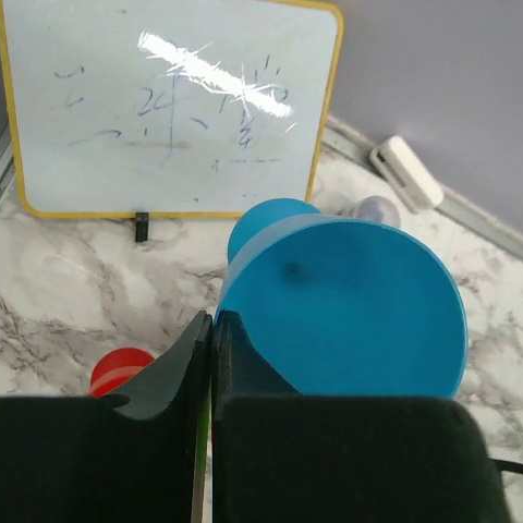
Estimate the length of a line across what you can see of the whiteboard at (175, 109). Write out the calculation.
Physical size: about 30.2 cm
Edges: (7, 109), (328, 109)
Size in the image = 328 - 7 = 321 px
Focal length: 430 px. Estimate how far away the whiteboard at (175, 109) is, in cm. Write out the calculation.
Distance from the camera = focal length * physical size / size in the image = 430 * 30.2 / 321 = 40.5 cm
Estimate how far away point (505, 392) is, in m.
0.584
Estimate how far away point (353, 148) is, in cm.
55.4
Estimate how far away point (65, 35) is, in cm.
34.7
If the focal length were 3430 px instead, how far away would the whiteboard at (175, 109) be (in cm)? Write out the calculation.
Distance from the camera = focal length * physical size / size in the image = 3430 * 30.2 / 321 = 322.7 cm
